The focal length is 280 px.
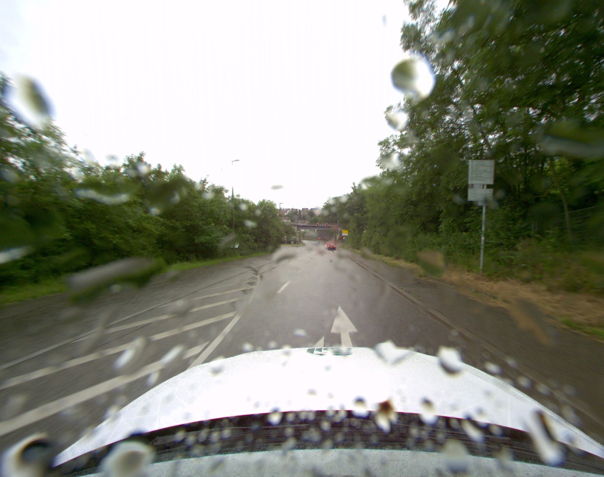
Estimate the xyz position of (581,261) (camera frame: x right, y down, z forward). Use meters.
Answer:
(6.33, 0.50, 5.68)

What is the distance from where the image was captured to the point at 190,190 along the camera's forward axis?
21.5 m

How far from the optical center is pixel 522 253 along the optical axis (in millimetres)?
7254

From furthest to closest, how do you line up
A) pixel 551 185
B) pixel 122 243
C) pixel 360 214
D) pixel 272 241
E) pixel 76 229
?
pixel 272 241 > pixel 360 214 > pixel 122 243 > pixel 76 229 > pixel 551 185

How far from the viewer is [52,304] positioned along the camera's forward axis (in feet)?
25.0

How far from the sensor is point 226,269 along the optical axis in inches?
650

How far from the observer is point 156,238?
68.2 feet

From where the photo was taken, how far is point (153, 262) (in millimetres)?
18706

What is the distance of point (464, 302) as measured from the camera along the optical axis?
6.30 meters

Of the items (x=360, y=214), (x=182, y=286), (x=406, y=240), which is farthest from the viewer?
(x=360, y=214)

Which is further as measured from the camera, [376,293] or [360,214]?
[360,214]

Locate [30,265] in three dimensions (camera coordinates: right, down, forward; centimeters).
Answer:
(-958, 98, 1066)

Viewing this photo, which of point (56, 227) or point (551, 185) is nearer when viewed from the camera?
point (551, 185)

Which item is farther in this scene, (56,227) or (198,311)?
(56,227)

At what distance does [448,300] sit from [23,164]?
14.8m

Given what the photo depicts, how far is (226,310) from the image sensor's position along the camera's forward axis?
6.46m

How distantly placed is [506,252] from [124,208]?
17132mm

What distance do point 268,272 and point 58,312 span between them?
866cm

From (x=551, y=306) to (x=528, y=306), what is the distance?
0.42 m

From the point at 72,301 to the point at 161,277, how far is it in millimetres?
5330

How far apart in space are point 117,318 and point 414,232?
53.4 feet

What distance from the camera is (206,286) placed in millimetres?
9976

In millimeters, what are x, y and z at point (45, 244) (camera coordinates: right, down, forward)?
(-9970, 229, 11693)
